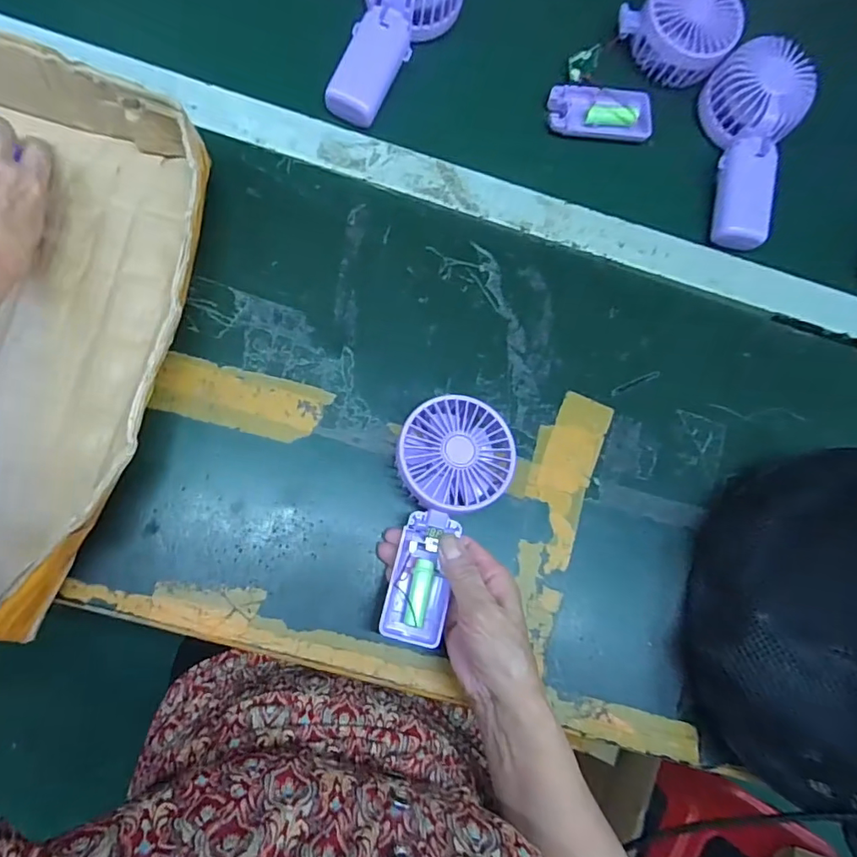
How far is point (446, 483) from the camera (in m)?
0.369
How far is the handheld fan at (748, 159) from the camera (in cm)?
45.5
